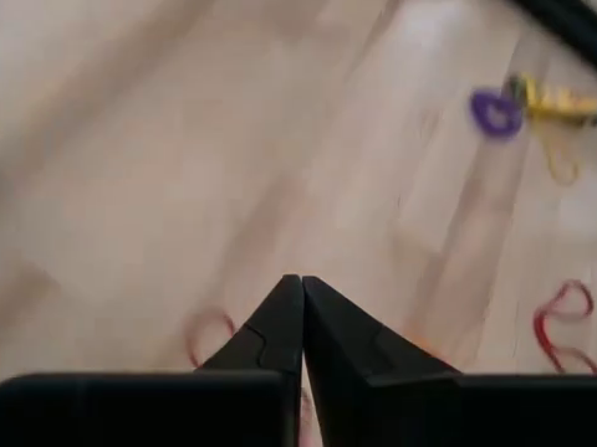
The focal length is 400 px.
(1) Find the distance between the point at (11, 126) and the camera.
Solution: approximately 21.4 cm
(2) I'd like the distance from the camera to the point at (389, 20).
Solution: approximately 38.0 cm
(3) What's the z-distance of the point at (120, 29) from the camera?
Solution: approximately 26.3 cm
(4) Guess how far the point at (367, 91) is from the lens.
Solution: approximately 33.6 cm
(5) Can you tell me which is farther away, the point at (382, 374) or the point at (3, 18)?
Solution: the point at (3, 18)
